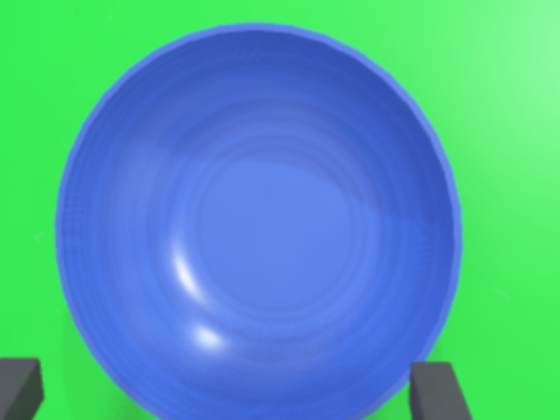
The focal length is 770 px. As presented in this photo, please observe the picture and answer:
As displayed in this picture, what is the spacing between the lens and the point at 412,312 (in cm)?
29.3

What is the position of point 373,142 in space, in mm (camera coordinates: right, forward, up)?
(37, 306, 27)

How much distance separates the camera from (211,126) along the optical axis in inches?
12.91

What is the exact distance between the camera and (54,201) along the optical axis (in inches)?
14.13

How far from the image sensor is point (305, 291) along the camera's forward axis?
325 millimetres

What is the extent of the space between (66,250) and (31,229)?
6.1cm

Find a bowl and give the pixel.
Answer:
[257,234]

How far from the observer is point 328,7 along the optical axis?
0.323 metres

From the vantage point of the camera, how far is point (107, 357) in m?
0.307

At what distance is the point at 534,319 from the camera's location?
12.05 inches

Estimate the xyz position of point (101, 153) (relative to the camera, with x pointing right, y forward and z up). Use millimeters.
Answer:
(-73, 315, 23)

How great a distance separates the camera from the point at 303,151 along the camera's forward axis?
32.4 cm
